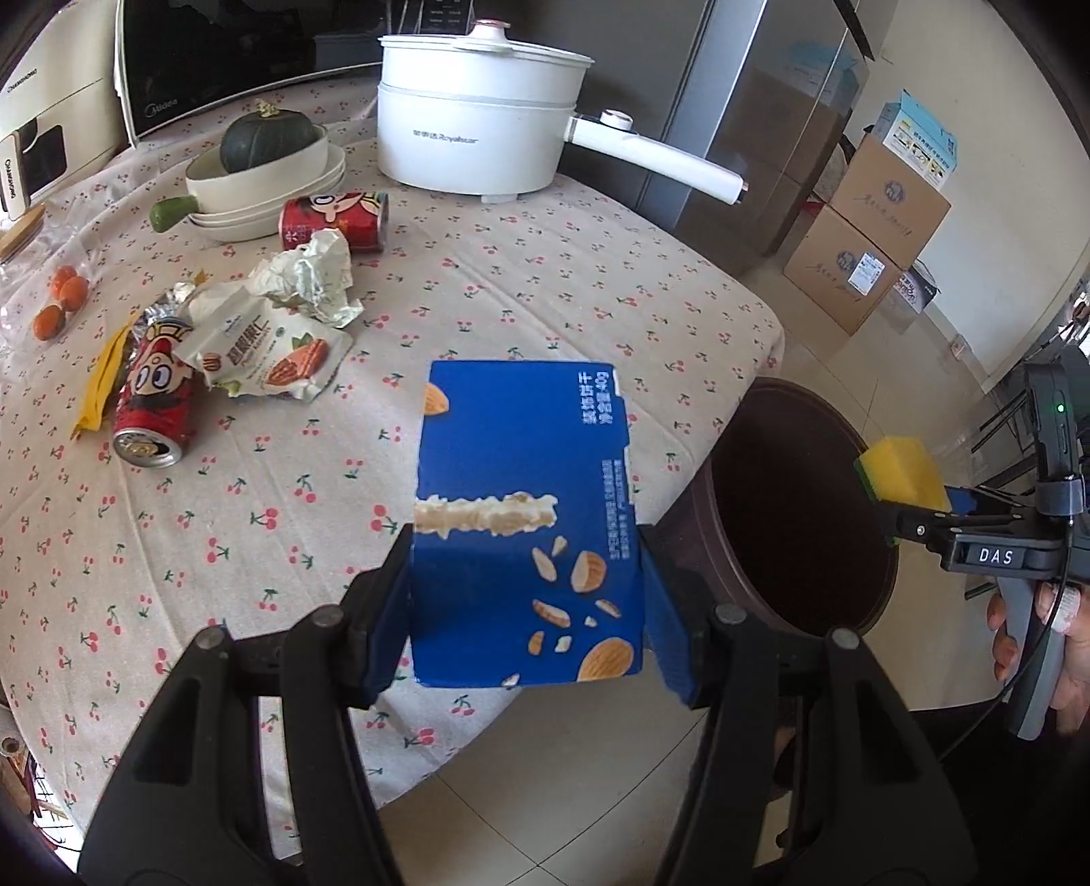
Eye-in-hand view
Planning a pinch grasp: is the blue biscuit box at (524, 573) narrower than the 4 inches finger gap? Yes
Length of the straight line joining the blue biscuit box at (524, 573) and the red can at (357, 213)? Approximately 11.7 inches
